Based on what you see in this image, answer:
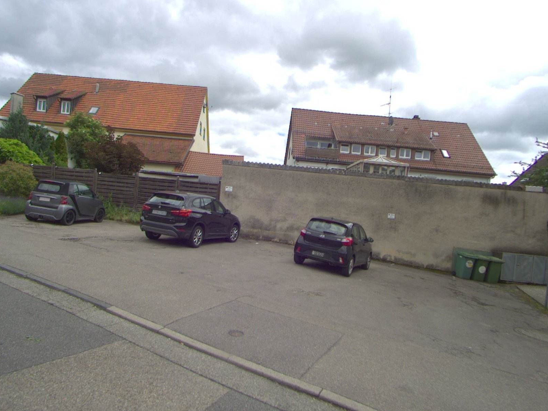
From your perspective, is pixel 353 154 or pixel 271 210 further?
pixel 353 154

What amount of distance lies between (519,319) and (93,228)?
12944mm

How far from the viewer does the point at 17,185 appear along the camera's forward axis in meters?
12.8

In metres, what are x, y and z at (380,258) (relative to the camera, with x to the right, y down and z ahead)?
(4.74, 2.28, 15.31)

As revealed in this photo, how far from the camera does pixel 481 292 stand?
1194cm

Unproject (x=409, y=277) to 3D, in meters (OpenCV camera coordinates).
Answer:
(4.70, 2.43, 11.99)

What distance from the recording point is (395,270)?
13.1 m

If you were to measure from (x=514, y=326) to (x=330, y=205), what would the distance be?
8826 mm

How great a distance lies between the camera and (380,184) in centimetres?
1546

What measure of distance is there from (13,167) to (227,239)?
364 inches

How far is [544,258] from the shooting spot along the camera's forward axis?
15375 millimetres

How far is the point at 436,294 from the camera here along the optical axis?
31.9 feet

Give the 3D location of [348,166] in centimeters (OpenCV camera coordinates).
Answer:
(707, -361, 3305)

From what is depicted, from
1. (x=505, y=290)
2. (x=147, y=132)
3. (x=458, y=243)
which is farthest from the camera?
(x=147, y=132)

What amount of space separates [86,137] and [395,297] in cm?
2241

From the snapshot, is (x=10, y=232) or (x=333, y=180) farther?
(x=333, y=180)

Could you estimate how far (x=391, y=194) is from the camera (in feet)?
50.7

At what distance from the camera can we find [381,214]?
1542cm

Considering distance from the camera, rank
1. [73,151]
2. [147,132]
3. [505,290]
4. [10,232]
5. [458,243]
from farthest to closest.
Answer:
[147,132]
[73,151]
[458,243]
[505,290]
[10,232]

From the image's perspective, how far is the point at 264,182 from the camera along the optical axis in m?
15.1

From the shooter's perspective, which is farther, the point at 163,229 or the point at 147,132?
the point at 147,132

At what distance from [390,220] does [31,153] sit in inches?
672

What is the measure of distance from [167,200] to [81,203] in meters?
3.68
